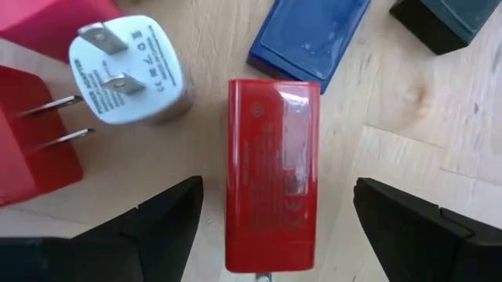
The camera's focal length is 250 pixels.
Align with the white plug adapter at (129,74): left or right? Hmm, left.
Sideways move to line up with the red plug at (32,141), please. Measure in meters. Best guess: 0.086 meters left.
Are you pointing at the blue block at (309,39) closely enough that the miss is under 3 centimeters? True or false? false
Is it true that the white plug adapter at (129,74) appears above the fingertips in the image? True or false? True.
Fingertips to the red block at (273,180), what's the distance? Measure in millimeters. 32 millimeters from the fingertips.
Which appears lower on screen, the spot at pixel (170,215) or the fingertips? In the image, the spot at pixel (170,215) appears lower than the fingertips.
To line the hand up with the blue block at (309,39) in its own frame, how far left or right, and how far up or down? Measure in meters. Move the gripper 0.012 meters right and 0.059 meters up.
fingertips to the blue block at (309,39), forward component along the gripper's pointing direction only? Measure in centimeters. I'd say 1.1 centimeters.
